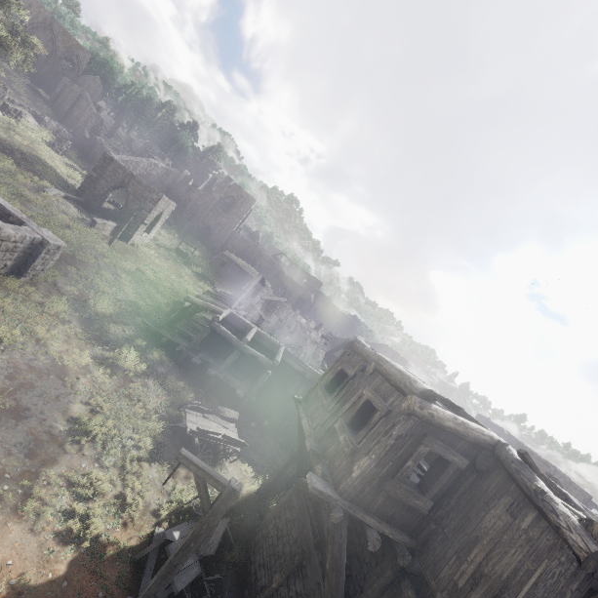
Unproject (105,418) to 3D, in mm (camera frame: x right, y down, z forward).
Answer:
(-7331, 4550, 11641)

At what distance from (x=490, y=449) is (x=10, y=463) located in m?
12.2

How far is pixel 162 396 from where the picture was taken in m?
14.7

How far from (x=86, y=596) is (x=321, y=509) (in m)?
5.92

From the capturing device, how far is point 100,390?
12.5m

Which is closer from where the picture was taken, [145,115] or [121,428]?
[121,428]

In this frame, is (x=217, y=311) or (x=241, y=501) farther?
(x=217, y=311)

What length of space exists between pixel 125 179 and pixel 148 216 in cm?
370

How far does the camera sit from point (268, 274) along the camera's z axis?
171 ft

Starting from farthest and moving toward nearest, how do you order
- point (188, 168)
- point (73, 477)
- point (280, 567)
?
1. point (188, 168)
2. point (280, 567)
3. point (73, 477)

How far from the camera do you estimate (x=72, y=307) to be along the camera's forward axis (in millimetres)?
15398

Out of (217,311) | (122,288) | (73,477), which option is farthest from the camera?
(122,288)

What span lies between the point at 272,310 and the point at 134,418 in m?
12.7

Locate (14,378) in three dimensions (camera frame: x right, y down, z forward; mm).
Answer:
(-9475, 2662, 10182)

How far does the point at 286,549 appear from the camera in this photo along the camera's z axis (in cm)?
997

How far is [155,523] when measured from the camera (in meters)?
9.84

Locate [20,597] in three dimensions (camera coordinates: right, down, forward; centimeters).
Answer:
(-585, 627, 638)

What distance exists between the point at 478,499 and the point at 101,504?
993 cm

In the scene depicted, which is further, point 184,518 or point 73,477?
point 184,518

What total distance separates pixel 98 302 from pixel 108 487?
10416 mm

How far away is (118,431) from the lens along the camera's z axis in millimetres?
11619

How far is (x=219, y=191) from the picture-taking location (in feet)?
161

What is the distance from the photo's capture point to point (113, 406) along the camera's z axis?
1232 cm
